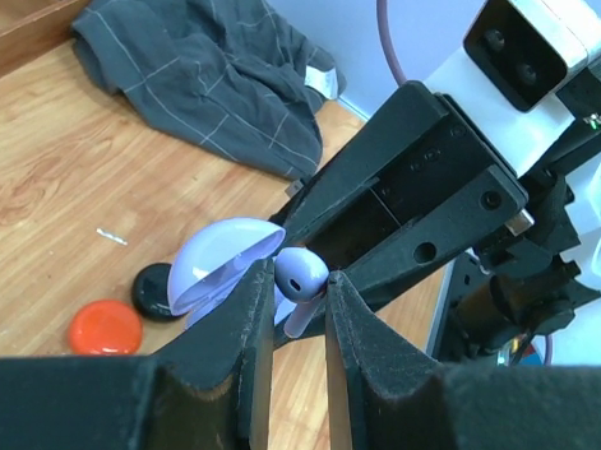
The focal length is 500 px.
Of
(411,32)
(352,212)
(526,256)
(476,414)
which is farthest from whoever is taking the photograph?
(411,32)

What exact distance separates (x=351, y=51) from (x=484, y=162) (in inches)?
22.70

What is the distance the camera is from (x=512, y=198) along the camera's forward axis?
191mm

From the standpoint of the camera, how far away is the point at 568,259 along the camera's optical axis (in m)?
0.40

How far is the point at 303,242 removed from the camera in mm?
203

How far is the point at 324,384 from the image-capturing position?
1.374ft

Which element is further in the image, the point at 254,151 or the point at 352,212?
the point at 254,151

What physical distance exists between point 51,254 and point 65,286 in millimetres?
29

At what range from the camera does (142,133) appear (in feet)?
1.60

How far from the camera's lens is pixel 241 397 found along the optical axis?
0.213 ft

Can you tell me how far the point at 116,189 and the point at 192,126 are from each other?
10.9cm

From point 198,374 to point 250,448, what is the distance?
13 millimetres

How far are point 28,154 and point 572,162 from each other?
1.336 feet

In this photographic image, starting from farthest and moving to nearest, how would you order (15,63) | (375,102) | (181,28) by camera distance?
(375,102) > (181,28) > (15,63)

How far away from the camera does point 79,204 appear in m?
0.41

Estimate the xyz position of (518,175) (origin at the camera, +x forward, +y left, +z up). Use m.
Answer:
(0.207, -0.091, 0.021)

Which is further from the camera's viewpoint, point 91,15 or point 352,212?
point 91,15

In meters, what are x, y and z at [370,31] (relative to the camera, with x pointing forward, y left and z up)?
(0.702, -0.100, 0.276)

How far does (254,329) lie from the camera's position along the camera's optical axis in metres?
0.10

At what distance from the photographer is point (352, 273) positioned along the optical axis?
0.20 m

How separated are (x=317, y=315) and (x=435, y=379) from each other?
5.23 inches

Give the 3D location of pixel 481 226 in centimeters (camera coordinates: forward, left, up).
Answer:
(19.5, -7.1, 0.0)
